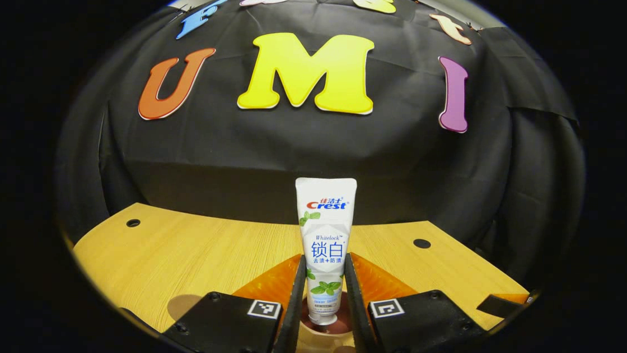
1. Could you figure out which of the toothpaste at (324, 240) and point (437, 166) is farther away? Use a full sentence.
Out of the toothpaste at (324, 240) and point (437, 166), the one further from the camera is point (437, 166).
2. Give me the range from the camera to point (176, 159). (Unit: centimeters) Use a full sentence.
The range from the camera to point (176, 159) is 38.4 cm.
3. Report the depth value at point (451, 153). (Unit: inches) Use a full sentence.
Looking through the camera, point (451, 153) is about 16.3 in away.
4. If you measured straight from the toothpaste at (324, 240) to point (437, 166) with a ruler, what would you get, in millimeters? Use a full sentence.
Taking depth into account, the toothpaste at (324, 240) and point (437, 166) are 480 mm apart.
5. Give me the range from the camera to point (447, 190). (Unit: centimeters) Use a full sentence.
Seen from the camera, point (447, 190) lies at a depth of 43.7 cm.
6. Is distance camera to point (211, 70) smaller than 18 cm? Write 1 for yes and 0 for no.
0
